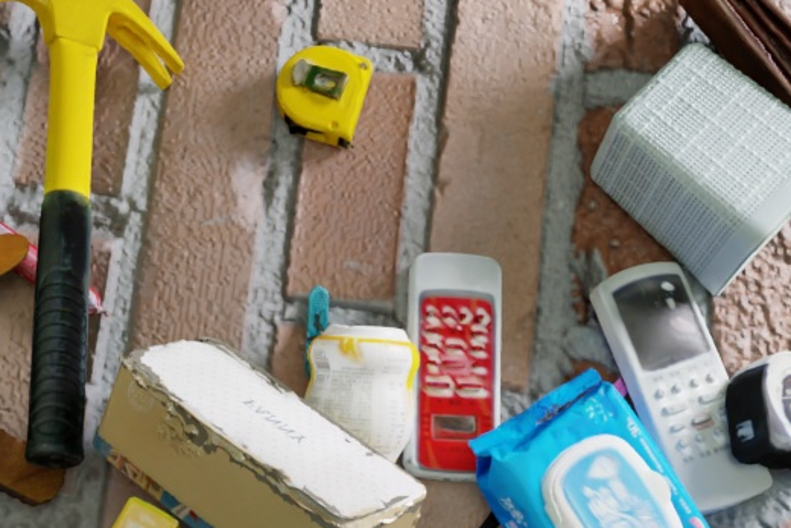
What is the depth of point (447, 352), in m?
0.805
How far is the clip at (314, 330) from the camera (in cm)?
81.6
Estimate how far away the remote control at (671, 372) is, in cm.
81.4
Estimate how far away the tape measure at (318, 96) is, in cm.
85.5
